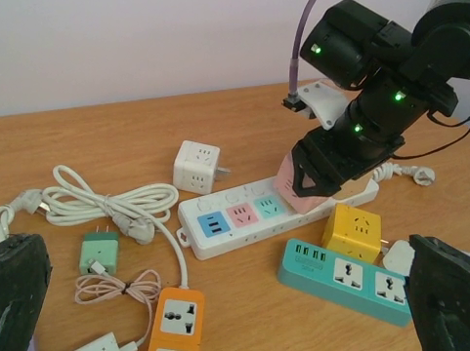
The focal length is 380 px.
(1) Mirror this picture across its horizontal midline: is the yellow cube at pixel <353, 234> now left or right of centre?
Options: right | left
Solution: right
(2) After a quarter turn clockwise of the image, which of the teal power strip at pixel <363, 288> or the yellow cube at pixel <353, 234> lies closer to the left edge?
Options: the yellow cube | the teal power strip
Solution: the teal power strip
(3) If the yellow cube at pixel <353, 234> were removed, would the number of items to the left of the gripper, from the camera's view, go down?
Options: no | yes
Solution: no
(4) Is the teal power strip at pixel <363, 288>'s center x pixel coordinate greater than the white power strip at pixel <224, 221>'s?
Options: no | yes
Solution: yes
(5) After a left-right flip of the image, is the white power strip at pixel <224, 221> to the right or left of the teal power strip at pixel <363, 288>?
Options: left | right
Solution: right
